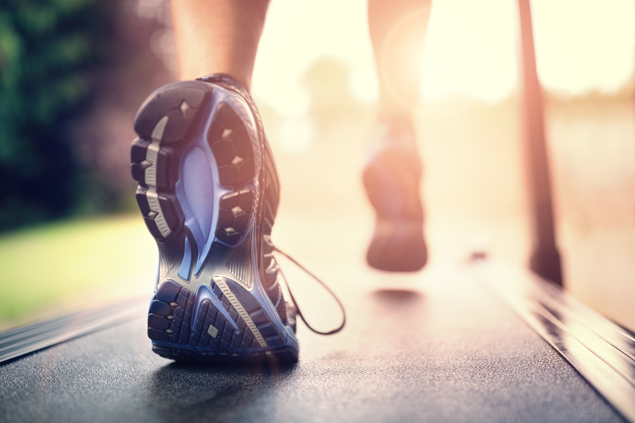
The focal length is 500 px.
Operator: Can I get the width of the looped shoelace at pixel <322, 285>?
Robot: 1.3 inches
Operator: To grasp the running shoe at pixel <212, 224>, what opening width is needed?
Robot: 3.4 inches
